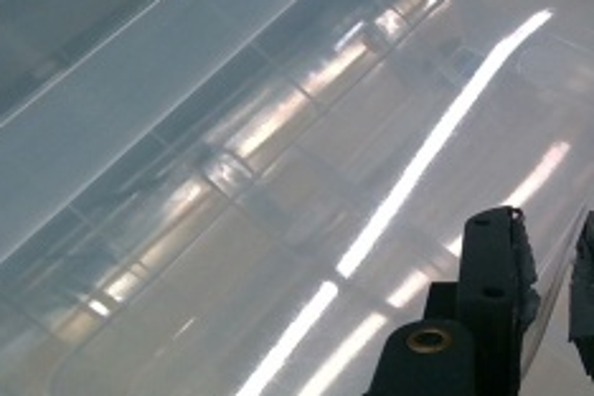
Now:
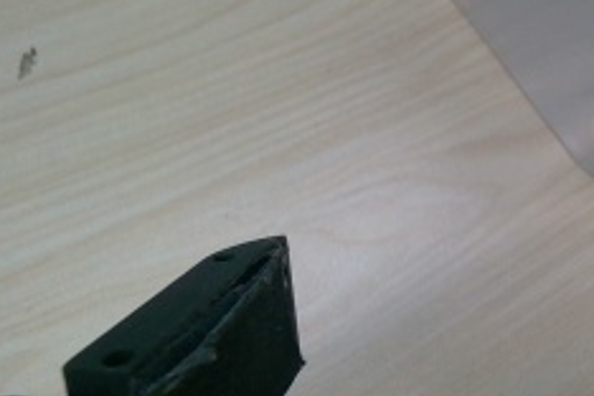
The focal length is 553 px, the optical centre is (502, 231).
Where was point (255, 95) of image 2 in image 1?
out of view
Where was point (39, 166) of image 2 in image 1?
out of view
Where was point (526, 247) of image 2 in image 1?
out of view
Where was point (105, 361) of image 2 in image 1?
on the gripper
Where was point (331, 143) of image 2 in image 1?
out of view
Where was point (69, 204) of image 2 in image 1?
out of view
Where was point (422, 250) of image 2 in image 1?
out of view
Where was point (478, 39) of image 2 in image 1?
out of view
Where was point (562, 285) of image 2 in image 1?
out of view
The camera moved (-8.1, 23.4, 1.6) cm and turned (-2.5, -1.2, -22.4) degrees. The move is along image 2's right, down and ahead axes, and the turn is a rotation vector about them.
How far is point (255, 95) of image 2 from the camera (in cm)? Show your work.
Match in image 1: out of view, so can't triangulate
Depth: about 21.5 cm
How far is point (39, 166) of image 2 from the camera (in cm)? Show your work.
Match in image 1: out of view, so can't triangulate
Depth: about 19.8 cm
